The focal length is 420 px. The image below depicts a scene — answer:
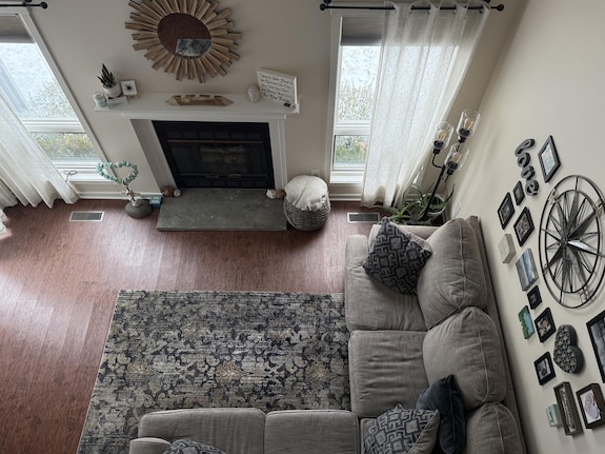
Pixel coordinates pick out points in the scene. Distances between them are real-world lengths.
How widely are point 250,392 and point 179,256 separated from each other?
1388 millimetres

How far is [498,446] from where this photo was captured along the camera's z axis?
2095 millimetres

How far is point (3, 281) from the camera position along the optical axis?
3.62 m

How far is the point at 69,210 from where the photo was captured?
4050 mm

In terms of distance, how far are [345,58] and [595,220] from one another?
6.45 ft

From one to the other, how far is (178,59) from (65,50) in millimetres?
766

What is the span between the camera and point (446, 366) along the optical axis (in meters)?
2.43

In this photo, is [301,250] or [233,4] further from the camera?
[301,250]

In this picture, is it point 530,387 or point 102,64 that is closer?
point 530,387

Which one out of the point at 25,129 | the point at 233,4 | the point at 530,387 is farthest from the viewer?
the point at 25,129

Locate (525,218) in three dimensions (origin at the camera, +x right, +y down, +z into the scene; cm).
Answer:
(127, -5, 238)

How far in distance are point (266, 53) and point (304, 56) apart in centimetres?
26

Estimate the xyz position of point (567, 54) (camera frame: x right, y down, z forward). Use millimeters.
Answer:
(1345, -874, 2141)

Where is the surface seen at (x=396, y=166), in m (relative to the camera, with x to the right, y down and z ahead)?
(0.78, -0.50, 3.53)

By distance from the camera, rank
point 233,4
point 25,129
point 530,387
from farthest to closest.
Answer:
point 25,129 > point 233,4 > point 530,387

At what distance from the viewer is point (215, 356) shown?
3198 millimetres

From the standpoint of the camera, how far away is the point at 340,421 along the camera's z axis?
8.36ft

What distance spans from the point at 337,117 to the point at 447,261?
4.97ft

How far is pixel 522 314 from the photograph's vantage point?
92.4 inches

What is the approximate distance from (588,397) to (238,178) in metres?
3.16

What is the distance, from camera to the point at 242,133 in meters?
3.59

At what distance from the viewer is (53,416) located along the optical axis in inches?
119
